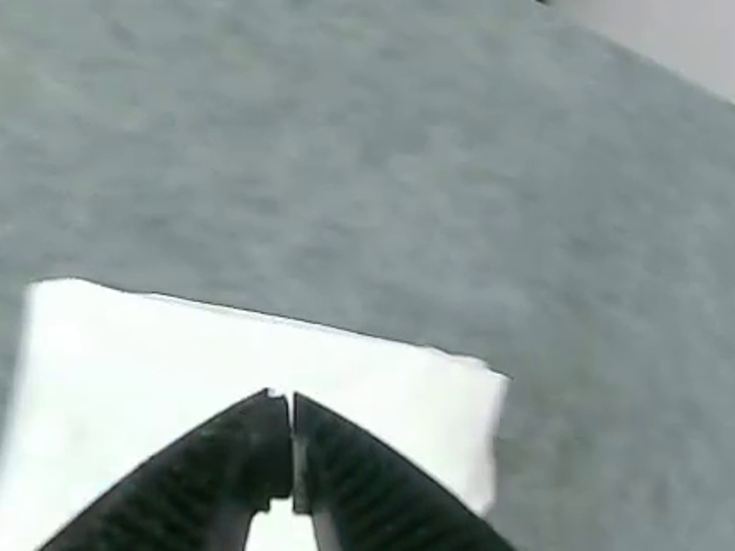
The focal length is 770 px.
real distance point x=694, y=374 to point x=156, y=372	25 cm.
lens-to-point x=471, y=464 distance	28 cm.
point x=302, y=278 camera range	31 cm.
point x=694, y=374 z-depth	37 cm.
